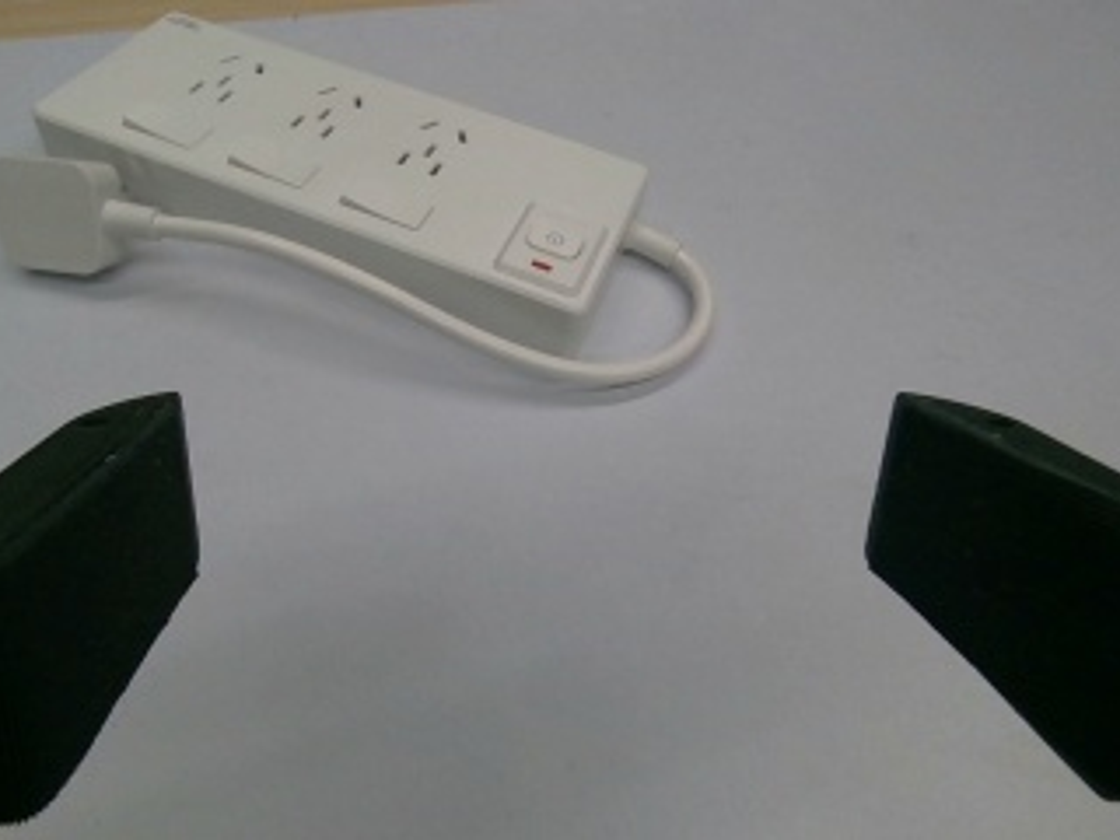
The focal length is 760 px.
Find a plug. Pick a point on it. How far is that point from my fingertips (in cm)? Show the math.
Where the fingertips would meet: pixel (550, 433), depth ≈ 11.2 cm
Plug: pixel (54, 194), depth ≈ 24.0 cm
Forward = object depth - fingertip depth = 24.0 - 11.2 = 12.8 cm
Right of the fingertips ≈ -14.6 cm
Down from the fingertips ≈ -7.4 cm
Distance = √(forward² + right² + down²) = √(12.8² + (-14.6)² + (-7.4)²) = 20.8 cm
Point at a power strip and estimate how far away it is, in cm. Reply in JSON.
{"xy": [253, 134], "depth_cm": 27.5}
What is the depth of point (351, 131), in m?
0.282
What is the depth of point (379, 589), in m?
0.205
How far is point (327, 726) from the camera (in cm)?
18.3
